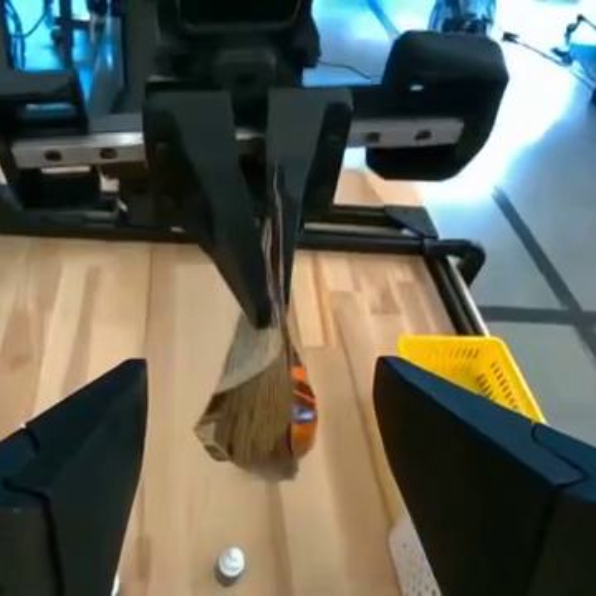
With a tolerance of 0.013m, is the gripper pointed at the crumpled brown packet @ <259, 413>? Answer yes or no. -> no
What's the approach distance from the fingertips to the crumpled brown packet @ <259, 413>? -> 3cm
